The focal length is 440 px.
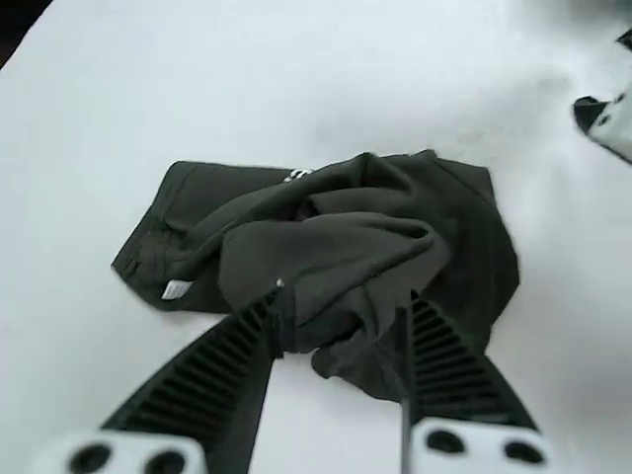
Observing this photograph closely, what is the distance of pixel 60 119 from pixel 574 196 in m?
0.364

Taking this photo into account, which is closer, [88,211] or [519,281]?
[519,281]

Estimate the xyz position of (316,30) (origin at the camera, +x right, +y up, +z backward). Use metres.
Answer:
(0.001, 0.137, -0.296)

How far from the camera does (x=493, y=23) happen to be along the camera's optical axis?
270 mm

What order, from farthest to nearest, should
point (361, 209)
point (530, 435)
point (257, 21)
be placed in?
1. point (257, 21)
2. point (361, 209)
3. point (530, 435)

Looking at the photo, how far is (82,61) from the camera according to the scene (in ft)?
1.117

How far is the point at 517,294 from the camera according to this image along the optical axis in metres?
0.269

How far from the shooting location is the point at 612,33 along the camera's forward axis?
10.04 inches

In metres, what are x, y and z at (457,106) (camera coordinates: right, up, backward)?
(0.088, 0.081, -0.276)

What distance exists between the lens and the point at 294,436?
0.993 feet

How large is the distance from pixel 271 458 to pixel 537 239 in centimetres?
22.5

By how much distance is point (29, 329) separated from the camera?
0.354 meters

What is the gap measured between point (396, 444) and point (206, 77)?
279mm

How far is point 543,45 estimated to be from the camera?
0.866 feet

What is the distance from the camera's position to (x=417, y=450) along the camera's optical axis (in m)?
0.071

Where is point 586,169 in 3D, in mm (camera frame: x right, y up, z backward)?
(157, 40, -260)

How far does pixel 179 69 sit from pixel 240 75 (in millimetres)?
48

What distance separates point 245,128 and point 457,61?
0.144 meters

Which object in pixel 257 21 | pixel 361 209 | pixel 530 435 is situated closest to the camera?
pixel 530 435

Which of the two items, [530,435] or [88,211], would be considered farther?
[88,211]

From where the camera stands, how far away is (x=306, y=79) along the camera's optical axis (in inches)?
11.72

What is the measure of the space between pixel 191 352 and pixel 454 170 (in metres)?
0.203

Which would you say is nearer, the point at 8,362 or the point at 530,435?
the point at 530,435
